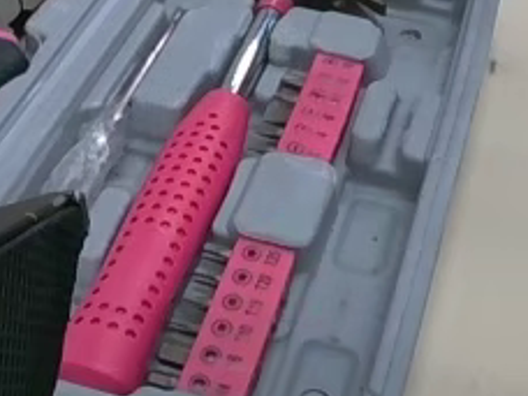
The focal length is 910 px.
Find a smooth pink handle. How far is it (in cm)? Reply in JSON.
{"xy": [114, 334], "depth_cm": 20.6}
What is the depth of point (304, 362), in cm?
21.4
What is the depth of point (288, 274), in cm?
22.3
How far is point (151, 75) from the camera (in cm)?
27.5
